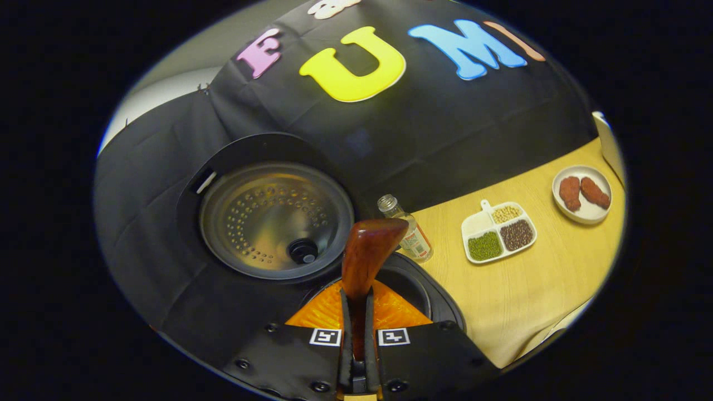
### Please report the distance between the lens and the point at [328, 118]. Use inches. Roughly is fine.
21 inches

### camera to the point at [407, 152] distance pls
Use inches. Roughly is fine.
21 inches

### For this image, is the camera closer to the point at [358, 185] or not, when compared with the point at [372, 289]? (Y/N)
N

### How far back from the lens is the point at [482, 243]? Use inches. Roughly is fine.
12 inches

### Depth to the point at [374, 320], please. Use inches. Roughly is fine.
3 inches

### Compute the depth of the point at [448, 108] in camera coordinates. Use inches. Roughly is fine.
16 inches

